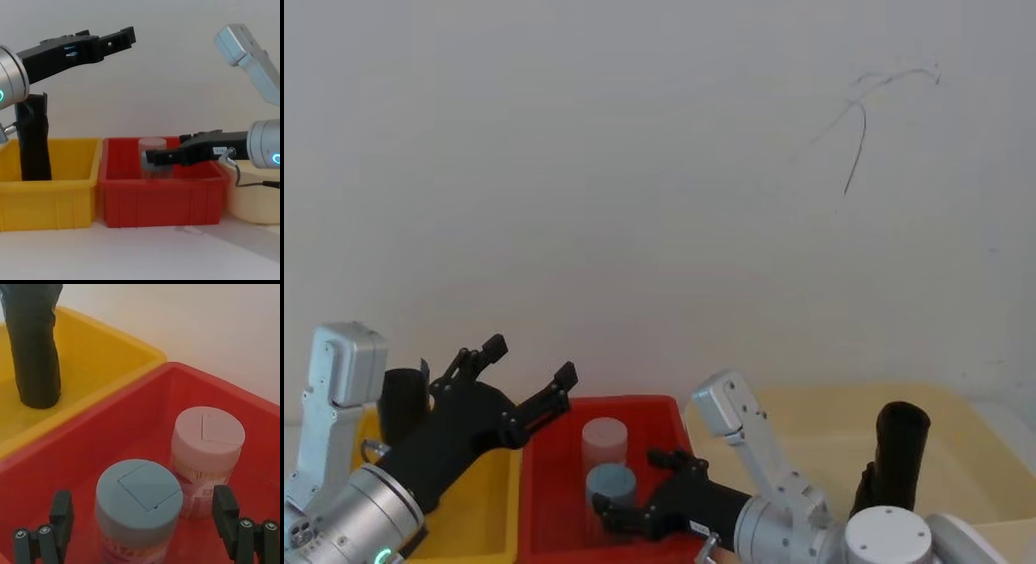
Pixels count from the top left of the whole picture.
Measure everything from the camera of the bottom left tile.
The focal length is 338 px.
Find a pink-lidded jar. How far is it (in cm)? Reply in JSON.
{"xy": [207, 457], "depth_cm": 21.9}
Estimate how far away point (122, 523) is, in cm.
17.1
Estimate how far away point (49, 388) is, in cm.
34.4
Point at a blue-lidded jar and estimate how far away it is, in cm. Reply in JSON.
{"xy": [137, 513], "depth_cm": 17.5}
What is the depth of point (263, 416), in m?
0.28
